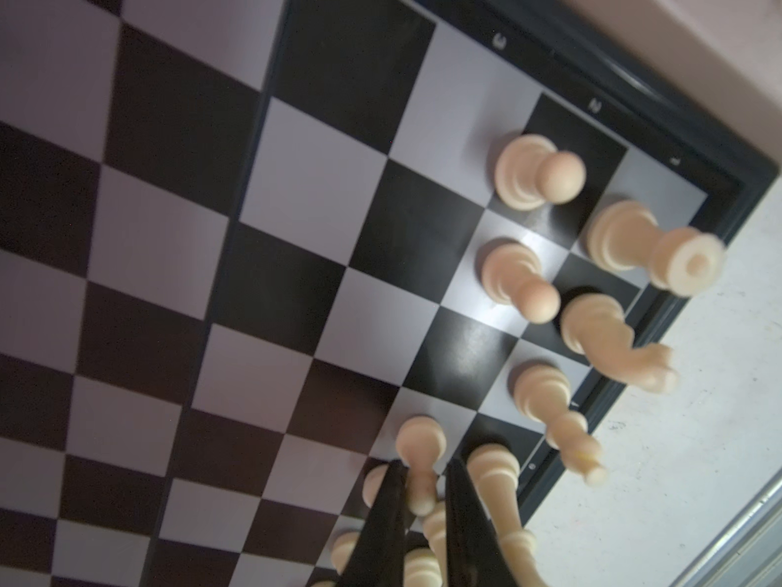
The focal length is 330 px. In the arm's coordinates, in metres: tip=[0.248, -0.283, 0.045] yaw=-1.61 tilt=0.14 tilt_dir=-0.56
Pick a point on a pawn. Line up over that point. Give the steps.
Pawn: pixel (513, 282)
Spot straight below the gripper: (418, 488)
Offset right in the picture ≈ 0.024 m
Offset up in the picture ≈ 0.056 m
Picture right, in the arm's axes = (cos(yaw), sin(yaw)) = (cos(-1.61), sin(-1.61)) = (-0.039, -0.999)
Picture up, in the arm's axes = (-sin(yaw), cos(yaw)) = (0.999, -0.039)
Move = offset right × picture right + offset up × picture up = 0.024 × (-0.039, -0.999) + 0.056 × (0.999, -0.039) = (0.055, -0.026) m
Goal = tip + move = (0.248, -0.283) + (0.055, -0.026) = (0.303, -0.309) m
Distance to move = √(0.055² + (-0.026)²) = 0.061 m
Lined up to begin with (within 0.02 m)? 0.061 ≥ 0.02, so no
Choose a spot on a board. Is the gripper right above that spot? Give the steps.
Board: pixel (228, 216)
Spot straight below the gripper: (418, 488)
Offset right in the picture ≈ -0.044 m
Offset up in the picture ≈ 0.070 m
Picture right, in the arm's axes = (cos(yaw), sin(yaw)) = (cos(-1.61), sin(-1.61)) = (-0.039, -0.999)
Picture up, in the arm's axes = (-sin(yaw), cos(yaw)) = (0.999, -0.039)
Move = offset right × picture right + offset up × picture up = -0.044 × (-0.039, -0.999) + 0.070 × (0.999, -0.039) = (0.072, 0.041) m
Goal = tip + move = (0.248, -0.283) + (0.072, 0.041) = (0.320, -0.242) m
Distance to move = √(0.072² + 0.041²) = 0.083 m
Lined up (within 0.02 m)? 0.083 ≥ 0.02, so no
